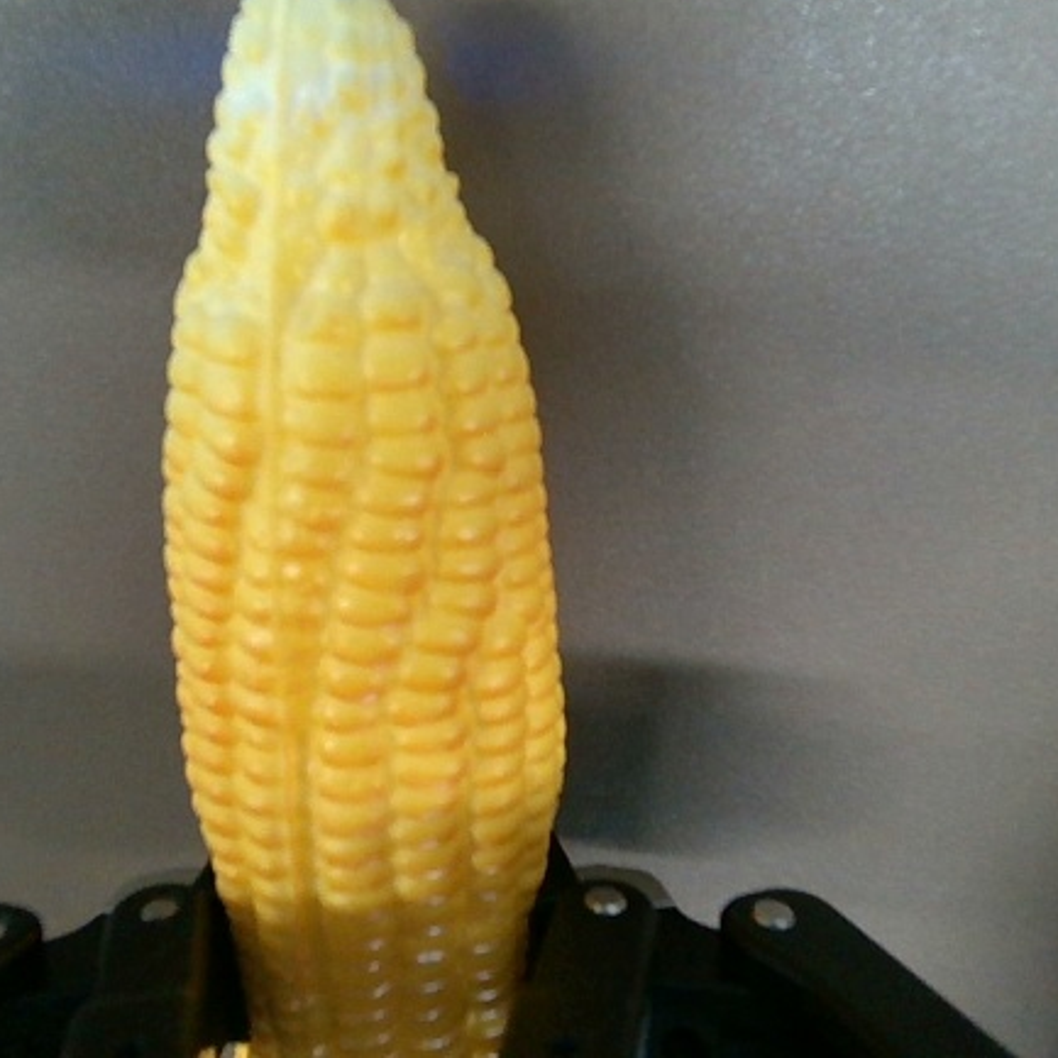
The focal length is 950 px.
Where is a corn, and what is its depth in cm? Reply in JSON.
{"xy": [355, 531], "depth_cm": 8.6}
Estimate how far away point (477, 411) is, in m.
0.09
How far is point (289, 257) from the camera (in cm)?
8.2
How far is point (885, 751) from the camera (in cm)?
13.7
